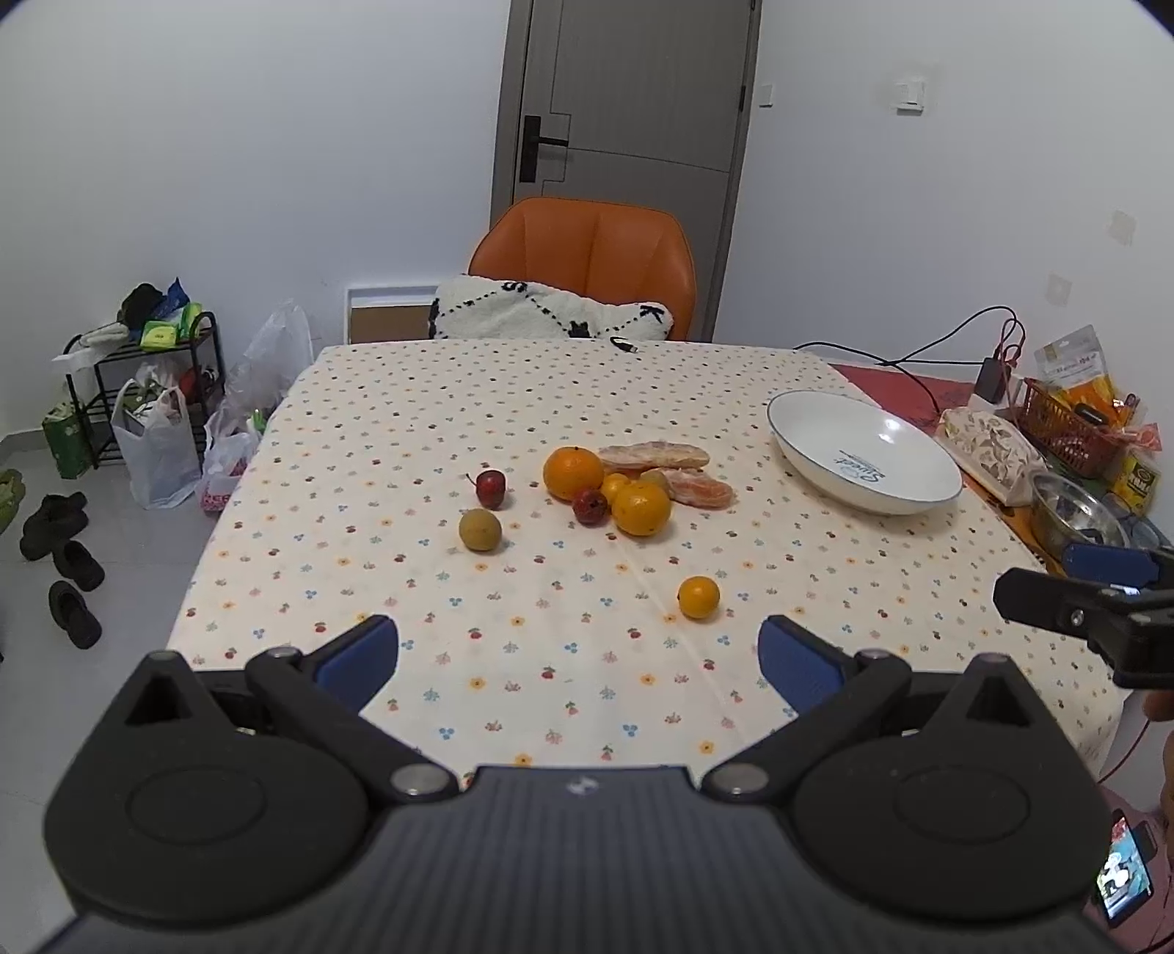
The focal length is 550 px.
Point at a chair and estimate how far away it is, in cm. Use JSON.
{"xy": [588, 249], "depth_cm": 112.0}
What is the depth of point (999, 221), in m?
0.79
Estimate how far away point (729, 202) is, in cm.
182.0
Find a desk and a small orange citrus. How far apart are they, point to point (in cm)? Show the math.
Desk: at (514, 647), depth ≈ 29.1 cm
Small orange citrus: at (696, 595), depth ≈ 31.3 cm
Gap across the image ≈ 10.7 cm
Depth gap = 31.3 − 29.1 = 2.2 cm
Straight-line distance = √(gap across the image² + depth gap²) = √(10.7² + 2.2²) = 10.9 cm
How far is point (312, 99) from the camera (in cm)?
128.7
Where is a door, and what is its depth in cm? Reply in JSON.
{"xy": [629, 108], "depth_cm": 155.4}
